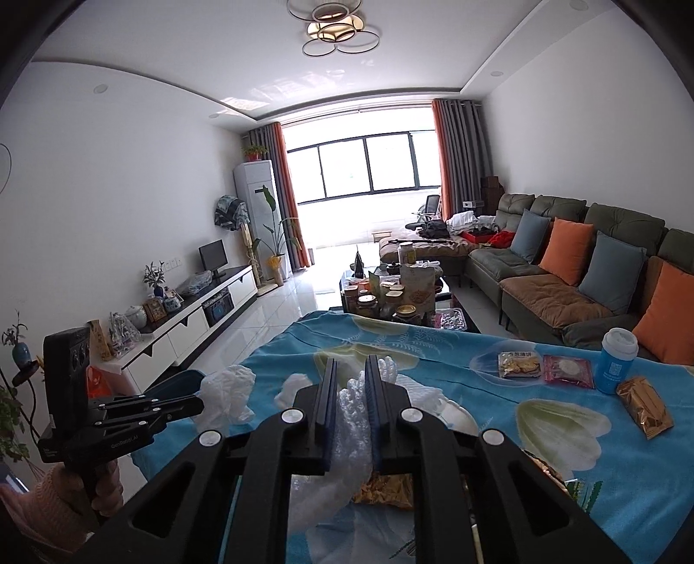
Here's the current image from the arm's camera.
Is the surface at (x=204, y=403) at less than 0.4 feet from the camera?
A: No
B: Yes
A
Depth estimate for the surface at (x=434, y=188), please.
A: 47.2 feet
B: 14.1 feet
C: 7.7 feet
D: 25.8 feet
B
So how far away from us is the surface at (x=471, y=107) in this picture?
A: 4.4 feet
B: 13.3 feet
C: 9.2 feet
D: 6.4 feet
C
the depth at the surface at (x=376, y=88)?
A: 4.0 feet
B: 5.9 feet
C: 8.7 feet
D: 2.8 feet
C
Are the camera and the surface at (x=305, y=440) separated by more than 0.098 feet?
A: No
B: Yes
B
